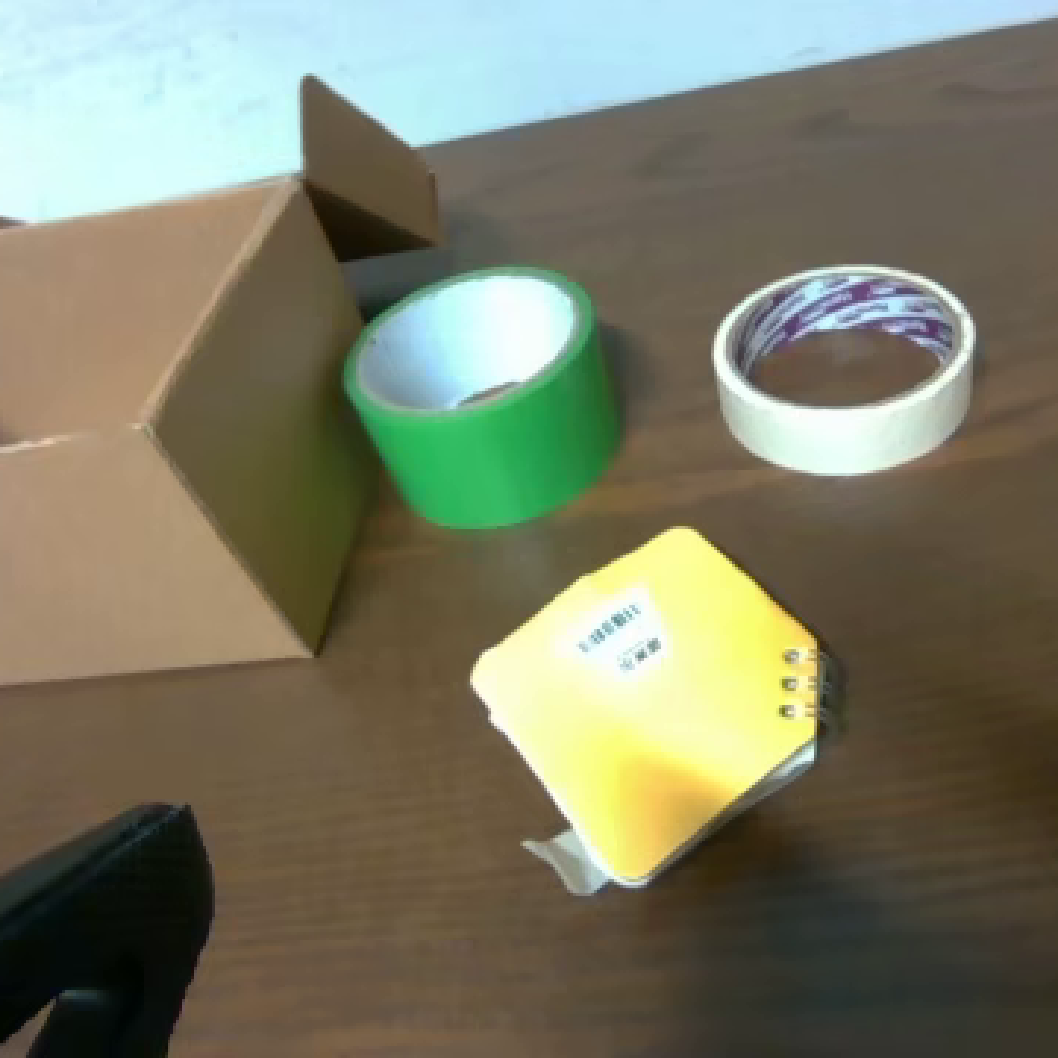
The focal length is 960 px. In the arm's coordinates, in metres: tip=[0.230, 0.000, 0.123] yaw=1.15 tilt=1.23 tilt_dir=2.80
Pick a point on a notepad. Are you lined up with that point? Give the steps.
Notepad: pixel (650, 689)
Going straight down, the gripper lands: below the picture
Gap right in the picture ≈ -0.024 m
Gap up in the picture ≈ 0.105 m
Picture right, in the arm's axes = (cos(yaw), sin(yaw)) = (cos(1.15), sin(1.15)) = (0.408, 0.913)
Picture up, in the arm's axes = (-sin(yaw), cos(yaw)) = (-0.913, 0.408)
Move = gap right × picture right + gap up × picture up = -0.024 × (0.408, 0.913) + 0.105 × (-0.913, 0.408) = (-0.106, 0.021) m
New position = tip + move = (0.230, 0.000) + (-0.106, 0.021) = (0.124, 0.021) m
Length of the move = √((-0.106)² + 0.021²) = 0.108 m
Lined up (within 0.02 m)? 0.108 ≥ 0.02, so no
